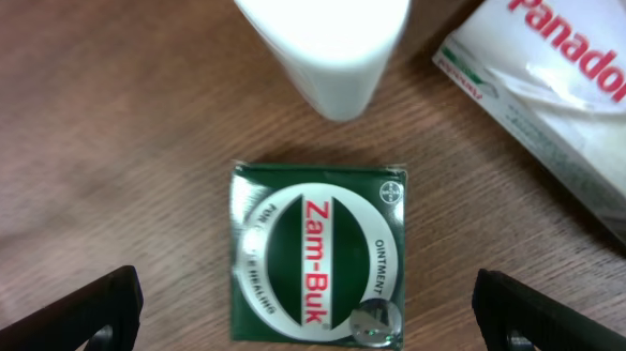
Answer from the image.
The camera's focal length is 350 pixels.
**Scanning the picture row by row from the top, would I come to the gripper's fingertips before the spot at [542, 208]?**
No.

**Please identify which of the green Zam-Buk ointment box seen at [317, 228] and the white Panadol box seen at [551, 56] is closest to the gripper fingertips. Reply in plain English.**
The green Zam-Buk ointment box is the closer one.

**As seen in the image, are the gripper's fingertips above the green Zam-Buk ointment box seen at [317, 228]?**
No.

